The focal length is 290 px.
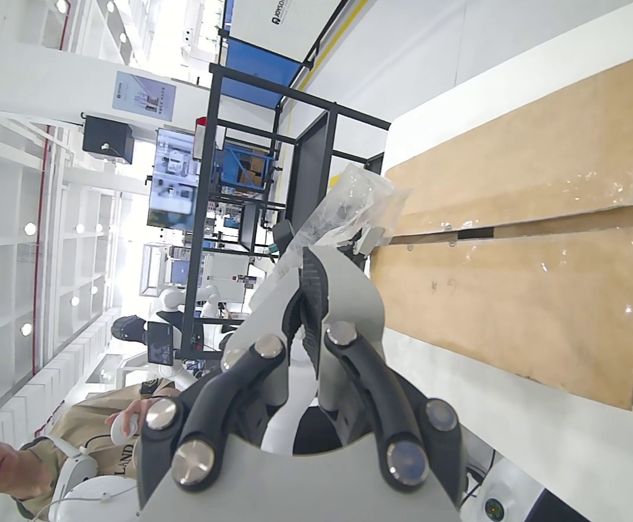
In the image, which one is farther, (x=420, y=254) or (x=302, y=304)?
(x=420, y=254)

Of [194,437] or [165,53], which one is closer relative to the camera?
[194,437]

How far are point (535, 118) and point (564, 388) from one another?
0.224 m

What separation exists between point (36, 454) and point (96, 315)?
5536 millimetres

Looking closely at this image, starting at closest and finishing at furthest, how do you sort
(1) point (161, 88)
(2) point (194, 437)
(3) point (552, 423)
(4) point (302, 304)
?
(2) point (194, 437), (4) point (302, 304), (3) point (552, 423), (1) point (161, 88)

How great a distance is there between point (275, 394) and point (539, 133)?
11.71 inches

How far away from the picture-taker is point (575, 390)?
0.201m

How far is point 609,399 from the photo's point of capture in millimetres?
182

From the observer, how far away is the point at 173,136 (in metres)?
3.959

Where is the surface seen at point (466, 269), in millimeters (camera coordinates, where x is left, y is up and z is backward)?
(-150, -12, -291)

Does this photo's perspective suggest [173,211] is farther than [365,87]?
Yes

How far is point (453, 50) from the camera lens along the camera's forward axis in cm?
138.2

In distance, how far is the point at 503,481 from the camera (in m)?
0.641

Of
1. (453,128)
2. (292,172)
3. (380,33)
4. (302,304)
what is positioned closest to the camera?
(302,304)

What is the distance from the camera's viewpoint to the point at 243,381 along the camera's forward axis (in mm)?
74

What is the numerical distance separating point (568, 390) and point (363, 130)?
2.155 meters

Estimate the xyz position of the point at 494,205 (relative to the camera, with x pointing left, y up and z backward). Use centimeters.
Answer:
(-17.0, 5.1, -27.3)

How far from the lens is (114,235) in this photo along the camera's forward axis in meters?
4.872

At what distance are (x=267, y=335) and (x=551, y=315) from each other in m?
0.239

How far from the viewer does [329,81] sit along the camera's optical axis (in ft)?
9.325

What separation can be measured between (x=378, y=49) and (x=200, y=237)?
2125mm

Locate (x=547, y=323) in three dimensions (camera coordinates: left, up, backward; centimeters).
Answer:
(-18.1, -5.1, -22.2)

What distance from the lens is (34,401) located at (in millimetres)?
3666
